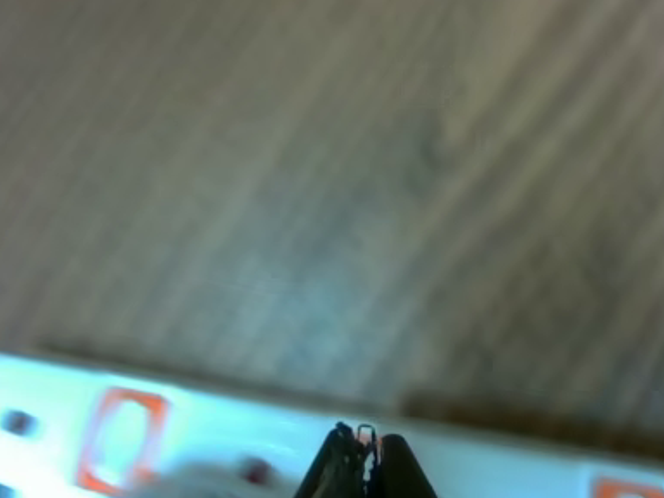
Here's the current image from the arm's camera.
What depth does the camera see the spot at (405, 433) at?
12.1 centimetres.

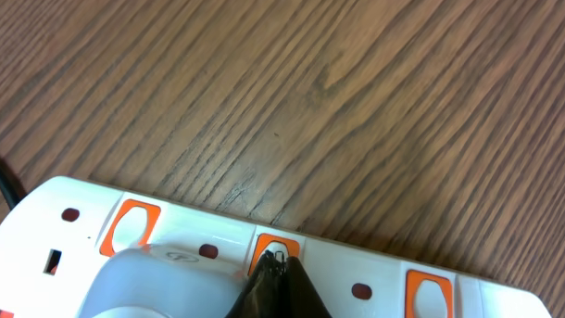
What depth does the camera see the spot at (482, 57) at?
14.1 centimetres.

